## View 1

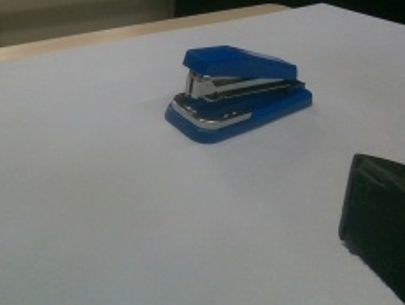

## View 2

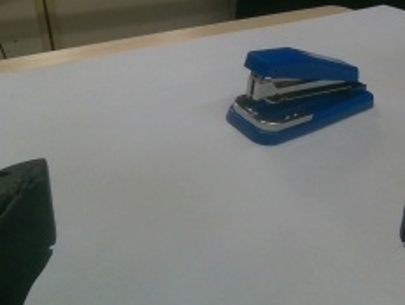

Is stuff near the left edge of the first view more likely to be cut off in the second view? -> No.
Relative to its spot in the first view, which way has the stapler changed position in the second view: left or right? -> Right.
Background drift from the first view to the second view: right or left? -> Right.
